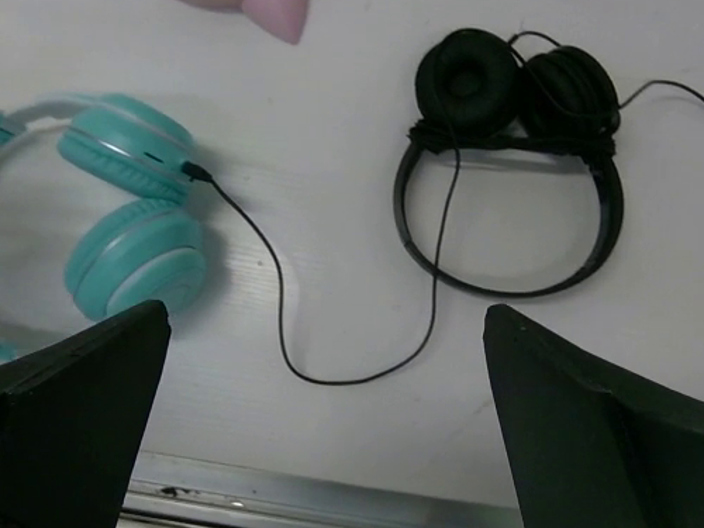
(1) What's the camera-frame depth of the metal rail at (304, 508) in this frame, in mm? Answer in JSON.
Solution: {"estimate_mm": 366}
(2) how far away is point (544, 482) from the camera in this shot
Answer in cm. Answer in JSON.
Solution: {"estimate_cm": 10.8}
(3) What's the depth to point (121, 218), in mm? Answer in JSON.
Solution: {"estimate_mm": 314}
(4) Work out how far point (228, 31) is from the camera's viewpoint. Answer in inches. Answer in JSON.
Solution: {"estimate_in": 16.1}
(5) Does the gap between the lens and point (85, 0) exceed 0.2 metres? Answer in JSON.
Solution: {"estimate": true}
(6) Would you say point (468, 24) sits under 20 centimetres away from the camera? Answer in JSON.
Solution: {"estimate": false}
